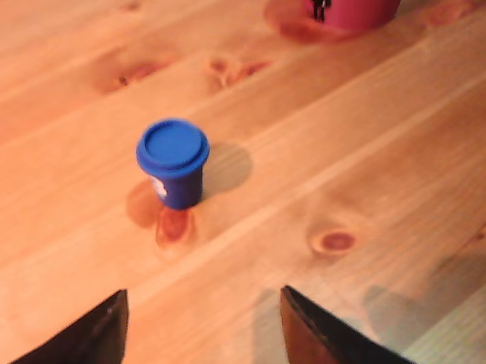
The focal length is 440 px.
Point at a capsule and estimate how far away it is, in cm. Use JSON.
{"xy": [174, 160], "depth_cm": 21.3}
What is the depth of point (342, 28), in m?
0.32
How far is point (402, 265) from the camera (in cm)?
21.3
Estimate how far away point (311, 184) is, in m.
0.25
